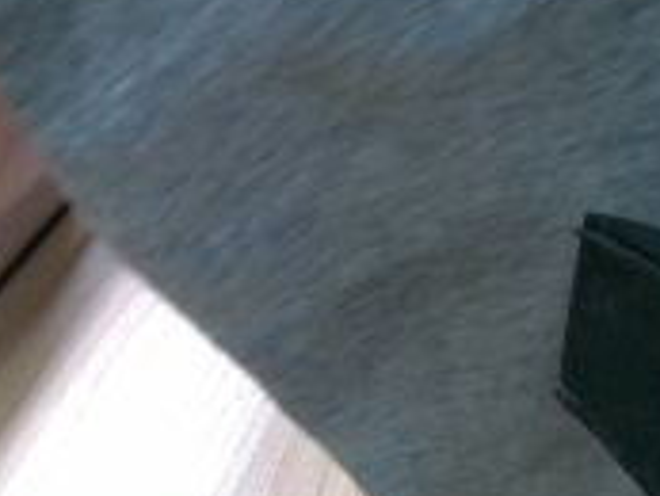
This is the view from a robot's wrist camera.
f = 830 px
**Question:** Report the point-to-point distance between the spot at pixel 112,299 and the spot at pixel 314,482.
[A] 0.088 m
[B] 0.147 m
[C] 0.247 m
**Answer:** [A] 0.088 m

**Question:** Tell me how far into the scene the spot at pixel 13,246 sits, measured from the camera.
[A] 0.398 m
[B] 0.273 m
[C] 0.581 m
[D] 0.847 m
**Answer:** [B] 0.273 m

**Question:** Distance between the spot at pixel 120,391 and the spot at pixel 5,139 please
[A] 0.085 m
[B] 0.262 m
[C] 0.458 m
[D] 0.150 m
**Answer:** [A] 0.085 m

